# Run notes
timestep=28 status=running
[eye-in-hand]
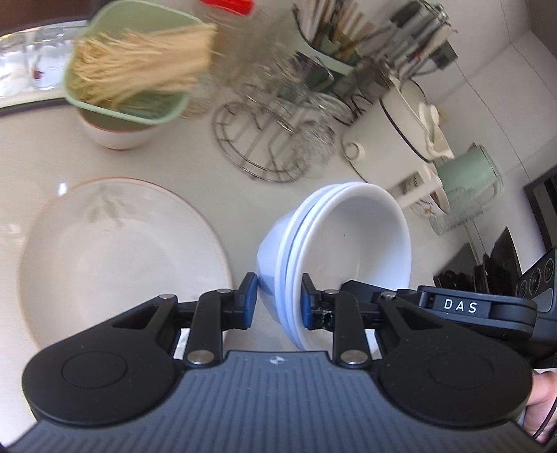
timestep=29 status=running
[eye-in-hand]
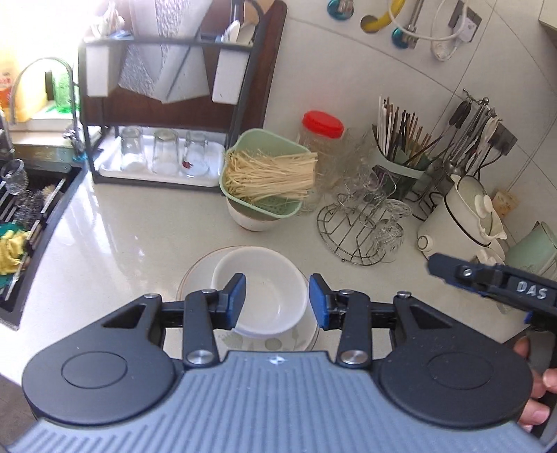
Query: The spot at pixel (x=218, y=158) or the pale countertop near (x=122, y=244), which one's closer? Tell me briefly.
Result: Pretty sure it's the pale countertop near (x=122, y=244).
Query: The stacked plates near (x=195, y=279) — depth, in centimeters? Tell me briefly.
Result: Close to 35 cm.
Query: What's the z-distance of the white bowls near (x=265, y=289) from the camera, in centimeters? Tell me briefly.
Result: 35 cm.
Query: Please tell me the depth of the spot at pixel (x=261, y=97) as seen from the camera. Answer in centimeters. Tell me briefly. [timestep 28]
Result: 35 cm from the camera.
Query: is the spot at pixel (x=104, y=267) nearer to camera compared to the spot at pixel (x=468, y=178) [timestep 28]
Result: Yep
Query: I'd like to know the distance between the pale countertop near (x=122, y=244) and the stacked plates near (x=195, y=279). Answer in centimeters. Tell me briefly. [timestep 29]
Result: Just about 15 cm.
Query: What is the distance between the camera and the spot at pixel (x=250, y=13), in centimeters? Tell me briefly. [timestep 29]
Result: About 30 cm from the camera.
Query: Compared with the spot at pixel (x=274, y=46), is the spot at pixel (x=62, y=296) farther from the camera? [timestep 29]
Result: Nope
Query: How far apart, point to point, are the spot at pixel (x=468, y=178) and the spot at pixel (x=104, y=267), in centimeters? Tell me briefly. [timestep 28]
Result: About 87 cm, straight-line.
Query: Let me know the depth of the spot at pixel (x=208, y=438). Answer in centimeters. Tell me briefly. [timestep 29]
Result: About 3 cm from the camera.
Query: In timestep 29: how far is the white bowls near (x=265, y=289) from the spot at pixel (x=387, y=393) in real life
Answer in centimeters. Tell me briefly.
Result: Straight line: 32 cm.
